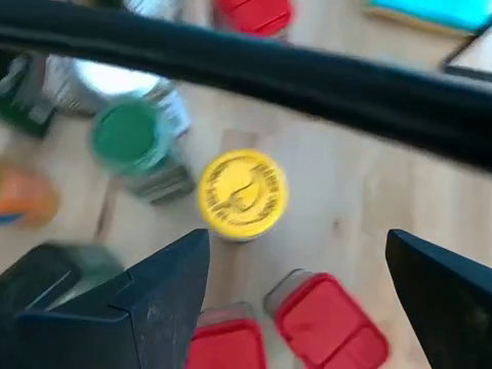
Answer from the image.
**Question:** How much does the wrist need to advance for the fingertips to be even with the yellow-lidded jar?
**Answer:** About 6.8 cm.

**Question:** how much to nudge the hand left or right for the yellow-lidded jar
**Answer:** About 2.4 cm left.

